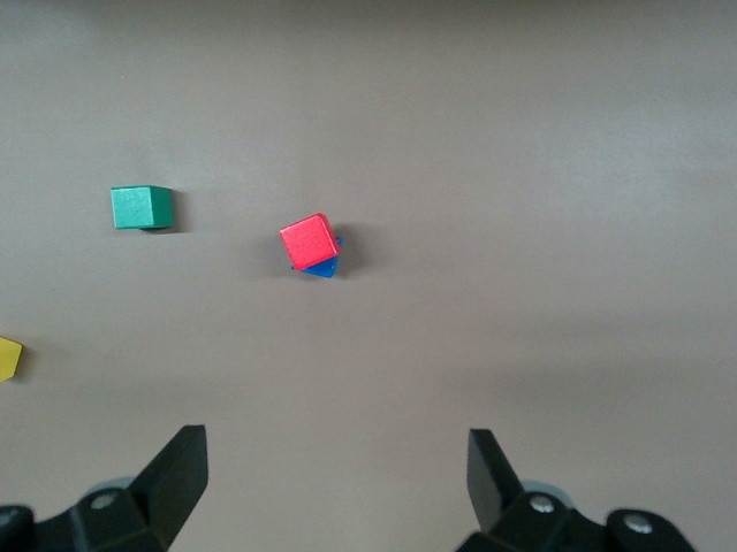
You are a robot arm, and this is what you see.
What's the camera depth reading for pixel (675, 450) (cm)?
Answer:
59.9
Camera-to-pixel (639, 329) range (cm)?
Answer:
58.1
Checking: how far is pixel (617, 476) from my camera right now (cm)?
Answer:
60.5
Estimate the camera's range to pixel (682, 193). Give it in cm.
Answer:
55.9
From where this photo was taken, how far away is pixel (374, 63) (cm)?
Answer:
55.0
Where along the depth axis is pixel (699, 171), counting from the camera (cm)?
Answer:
55.6
